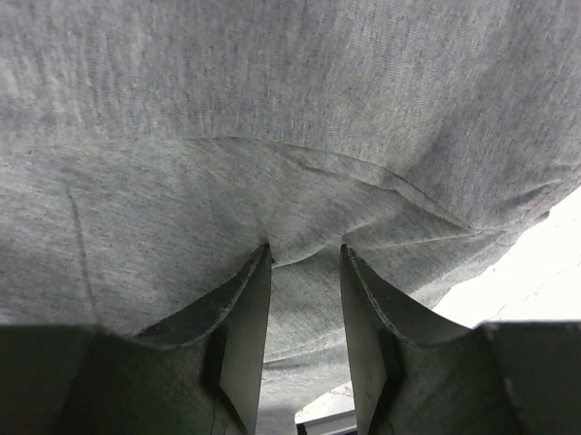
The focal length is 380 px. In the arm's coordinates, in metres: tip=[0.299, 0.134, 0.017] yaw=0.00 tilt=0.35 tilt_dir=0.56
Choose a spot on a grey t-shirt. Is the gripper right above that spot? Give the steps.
Grey t-shirt: pixel (292, 85)
Spot straight below the gripper: (304, 255)
Offset right in the picture ≈ -0.002 m
Offset up in the picture ≈ 0.068 m
Picture right, in the arm's axes = (cos(yaw), sin(yaw)) = (cos(0.00), sin(0.00)) = (1.000, 0.000)
Picture up, in the arm's axes = (-sin(yaw), cos(yaw)) = (0.000, 1.000)
Move = offset right × picture right + offset up × picture up = -0.002 × (1.000, 0.000) + 0.068 × (0.000, 1.000) = (-0.002, 0.068) m
New position = tip + move = (0.299, 0.134) + (-0.002, 0.068) = (0.297, 0.202) m
Length of the move = √((-0.002)² + 0.068²) = 0.068 m
Lined up (within 0.02 m)? 0.068 ≥ 0.02, so no
